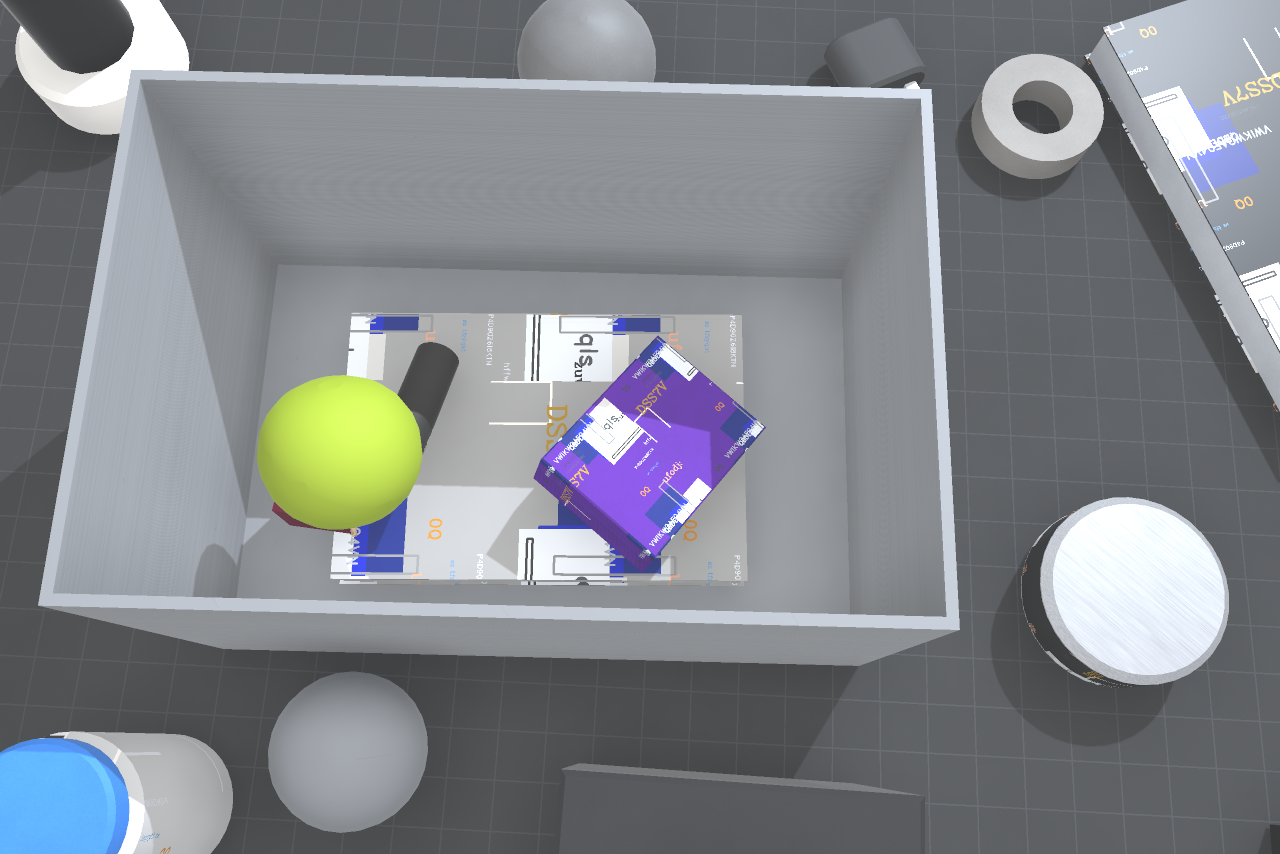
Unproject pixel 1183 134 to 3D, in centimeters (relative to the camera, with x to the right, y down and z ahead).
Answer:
(28.0, -15.1, 57.4)

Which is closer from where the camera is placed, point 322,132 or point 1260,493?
point 322,132

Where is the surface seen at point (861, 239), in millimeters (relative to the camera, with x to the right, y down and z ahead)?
(104, -88, 525)

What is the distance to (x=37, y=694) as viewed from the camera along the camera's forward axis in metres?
0.520

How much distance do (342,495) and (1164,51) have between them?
47.8 centimetres

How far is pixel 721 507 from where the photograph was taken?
52.5 centimetres

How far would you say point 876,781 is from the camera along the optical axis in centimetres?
51.1

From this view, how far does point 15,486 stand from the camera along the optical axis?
1.797 feet

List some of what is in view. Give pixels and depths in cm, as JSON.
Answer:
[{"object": "box", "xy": [648, 453], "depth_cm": 49.6}, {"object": "ball", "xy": [587, 43], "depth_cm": 53.8}]

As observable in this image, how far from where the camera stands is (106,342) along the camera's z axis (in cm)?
39.6

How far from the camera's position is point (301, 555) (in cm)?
53.6

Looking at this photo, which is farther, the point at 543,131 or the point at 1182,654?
the point at 1182,654

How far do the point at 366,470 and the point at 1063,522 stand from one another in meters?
0.313

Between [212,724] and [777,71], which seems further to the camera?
[777,71]

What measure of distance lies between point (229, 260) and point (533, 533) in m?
0.187

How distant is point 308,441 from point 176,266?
9.9cm

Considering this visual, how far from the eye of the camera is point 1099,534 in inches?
19.98

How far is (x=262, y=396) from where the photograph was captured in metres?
0.558
